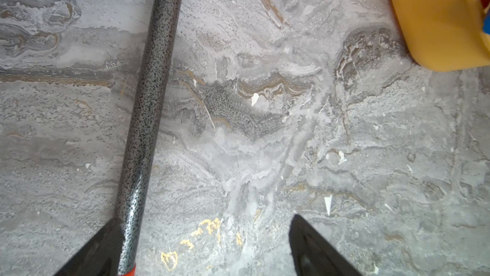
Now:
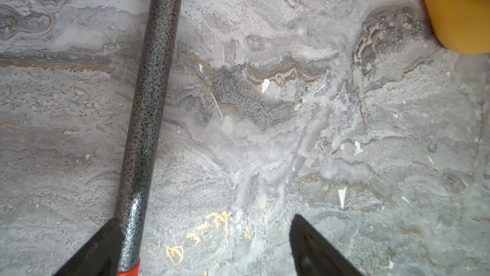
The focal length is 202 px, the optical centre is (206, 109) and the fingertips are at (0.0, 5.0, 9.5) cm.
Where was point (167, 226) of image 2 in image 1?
[162, 233]
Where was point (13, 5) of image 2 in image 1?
[22, 25]
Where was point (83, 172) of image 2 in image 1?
[83, 181]
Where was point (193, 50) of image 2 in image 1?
[188, 67]
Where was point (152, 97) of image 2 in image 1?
[149, 110]
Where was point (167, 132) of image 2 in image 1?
[163, 142]
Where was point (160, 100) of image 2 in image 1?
[157, 113]
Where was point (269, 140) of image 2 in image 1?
[259, 150]
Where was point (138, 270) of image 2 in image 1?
out of view
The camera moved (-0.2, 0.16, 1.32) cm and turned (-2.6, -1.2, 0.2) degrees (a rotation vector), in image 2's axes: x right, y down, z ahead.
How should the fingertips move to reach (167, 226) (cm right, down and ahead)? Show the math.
Same point in image 1: (162, 233)
Lens distortion: small
Without the rotation = (162, 233) rotated by (2.6, 1.2, -0.2) degrees = (168, 220)
Shift in y = 220 - 226 = -6 px, too small to triangulate
Depth ≈ 16.4 cm
Right of the camera ≈ -3.1 cm
Down from the camera ≈ 8.9 cm
Offset = (right, down, depth) - fingertips = (-3.1, 8.9, 16.4) - (0.0, 5.0, 9.5) = (-3.1, 3.9, 6.9) cm
Between the fingers? no
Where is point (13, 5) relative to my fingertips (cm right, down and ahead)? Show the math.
Same point in image 1: (22, 25)
Lens distortion: small
Without the rotation = (22, 25) rotated by (2.6, 1.2, -0.2) degrees = (26, 16)
Shift in x = 26 - 13 = 13 px
Pixels from centre = 26 - 206 = -180 px
Depth = (focal length × move right - pixels from centre × move ahead) / shift = (202 × (-0.2) - (-180) × 1.32) / 13 = (-40.4 - (-237.6)) / 13 = 197.2 / 13 = 15.2 cm
Right of the camera ≈ -14.5 cm
Down from the camera ≈ -7.3 cm
Offset = (right, down, depth) - fingertips = (-14.5, -7.3, 15.2) - (0.0, 5.0, 9.5) = (-14.5, -12.3, 5.7) cm
Between the fingers? no
